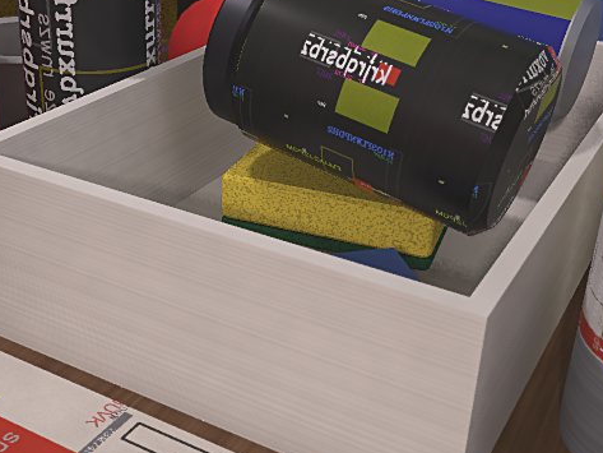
Operator: I need the actual distance from the jar located at x=381, y=89 to the spot at pixel x=182, y=75, not the on-screen one. In inches, please. Answer in JSON.
Robot: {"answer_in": 4.8}
Operator: What's the as-the-crow-flies distance from the spot at pixel x=154, y=64 to the spot at pixel x=337, y=158 (inches)? Answer in JSON.
Robot: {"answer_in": 4.4}
Operator: If I drew a straight line from the spot at pixel x=537, y=314 to the spot at pixel x=172, y=54, how long would it be (inches)? Answer in JSON.
Robot: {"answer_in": 12.2}
Operator: How far from the camera would you say the jar located at x=381, y=89 is (inches)? Answer in JSON.
Robot: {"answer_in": 13.6}
Operator: Using depth, how far is the spot at pixel x=182, y=38 from the spot at pixel x=120, y=416 (inches)? Answer in JSON.
Robot: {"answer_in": 11.3}
